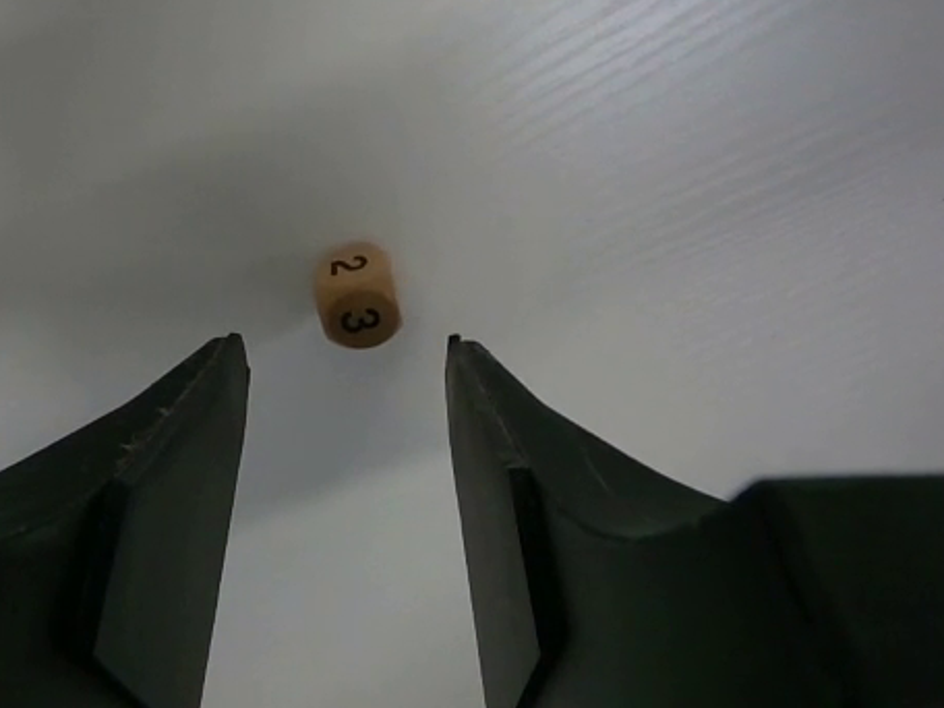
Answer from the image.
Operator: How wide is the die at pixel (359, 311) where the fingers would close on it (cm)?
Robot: About 1.5 centimeters.
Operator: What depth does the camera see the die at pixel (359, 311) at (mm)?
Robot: About 156 millimeters.
